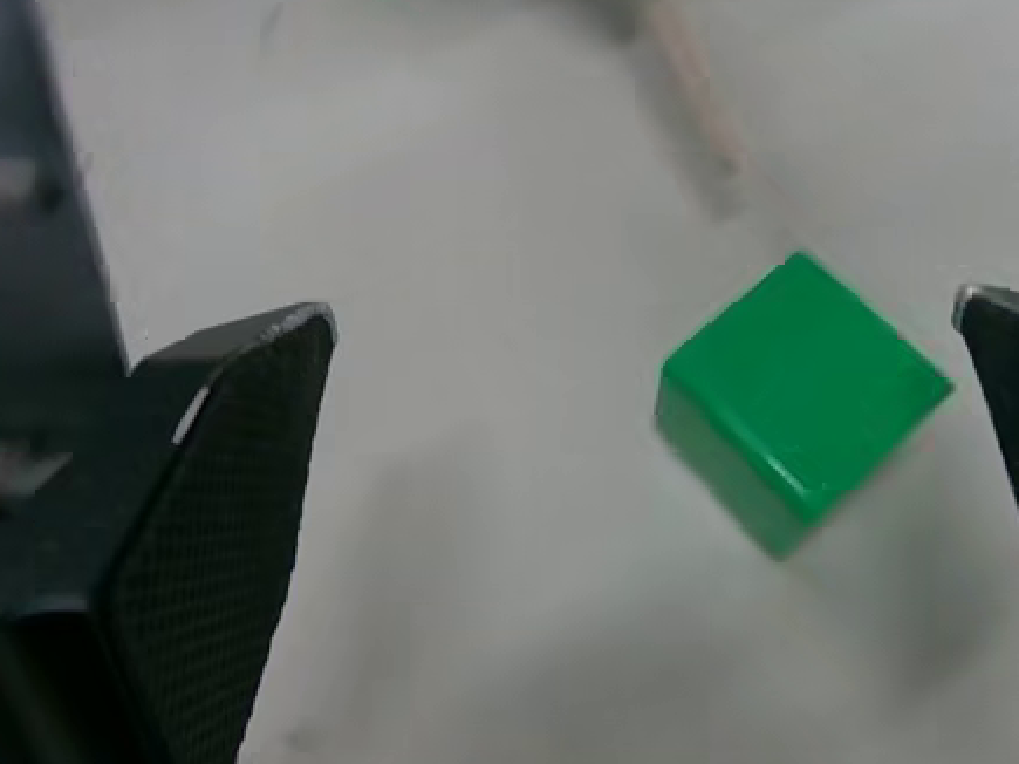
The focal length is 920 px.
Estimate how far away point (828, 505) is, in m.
0.12
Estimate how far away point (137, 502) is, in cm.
6.1
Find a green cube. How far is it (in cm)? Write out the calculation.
Position in the image: (799, 392)
Edges: (710, 319), (870, 479)
Apparent size = sqrt((870 - 710)**2 + (479 - 319)**2) = 226 px
Actual size ~ 3.0 cm
Depth = focal length * actual size / apparent size = 920 * 3.0 / 226 = 12.2 cm
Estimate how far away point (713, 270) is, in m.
0.16
